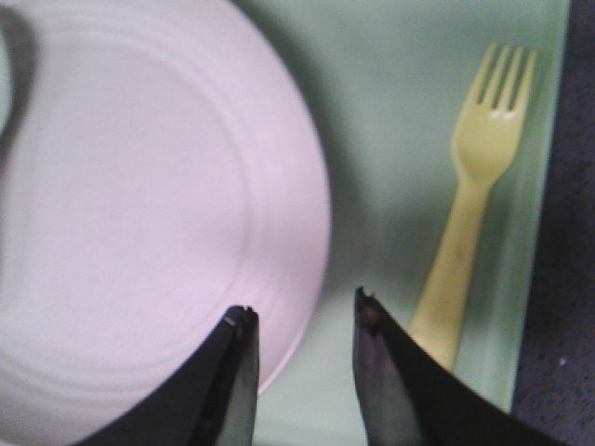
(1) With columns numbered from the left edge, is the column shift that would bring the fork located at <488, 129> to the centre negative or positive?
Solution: Negative
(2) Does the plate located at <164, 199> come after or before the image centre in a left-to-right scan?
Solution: Before
